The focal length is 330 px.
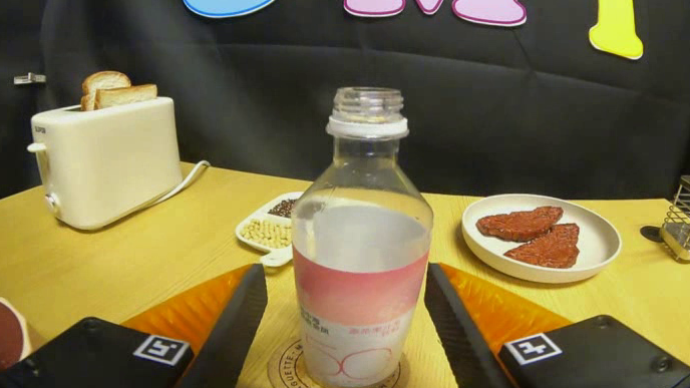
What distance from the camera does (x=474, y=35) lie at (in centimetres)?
46.0

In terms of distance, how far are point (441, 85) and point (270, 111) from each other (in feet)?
1.043

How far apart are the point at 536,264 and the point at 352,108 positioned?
26.8 centimetres

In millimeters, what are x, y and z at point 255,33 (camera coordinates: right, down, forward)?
(-173, -337, 529)

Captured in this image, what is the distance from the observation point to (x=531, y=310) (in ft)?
0.341

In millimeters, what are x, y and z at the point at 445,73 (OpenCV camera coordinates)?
(170, -226, 497)

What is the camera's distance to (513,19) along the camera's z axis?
432 millimetres

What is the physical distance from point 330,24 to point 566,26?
0.437 metres

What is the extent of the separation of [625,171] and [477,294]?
661mm

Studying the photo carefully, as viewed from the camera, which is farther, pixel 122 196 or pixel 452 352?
pixel 122 196

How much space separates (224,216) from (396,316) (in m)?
0.293

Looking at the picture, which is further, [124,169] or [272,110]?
[272,110]

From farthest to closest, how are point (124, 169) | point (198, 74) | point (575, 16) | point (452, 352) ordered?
point (198, 74), point (575, 16), point (124, 169), point (452, 352)

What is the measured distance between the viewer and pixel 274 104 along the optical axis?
0.580 m

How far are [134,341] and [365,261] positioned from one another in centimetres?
8.6

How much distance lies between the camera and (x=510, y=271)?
10.48 inches

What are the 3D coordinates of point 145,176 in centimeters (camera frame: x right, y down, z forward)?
(-27.2, -1.5, 39.3)

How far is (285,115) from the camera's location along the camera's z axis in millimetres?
585

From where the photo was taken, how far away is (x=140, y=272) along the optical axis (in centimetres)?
26.0

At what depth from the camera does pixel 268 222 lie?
33.9cm

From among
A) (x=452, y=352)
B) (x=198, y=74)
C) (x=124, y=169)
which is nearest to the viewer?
(x=452, y=352)

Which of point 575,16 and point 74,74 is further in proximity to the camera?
point 74,74

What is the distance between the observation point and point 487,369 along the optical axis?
7.7 cm
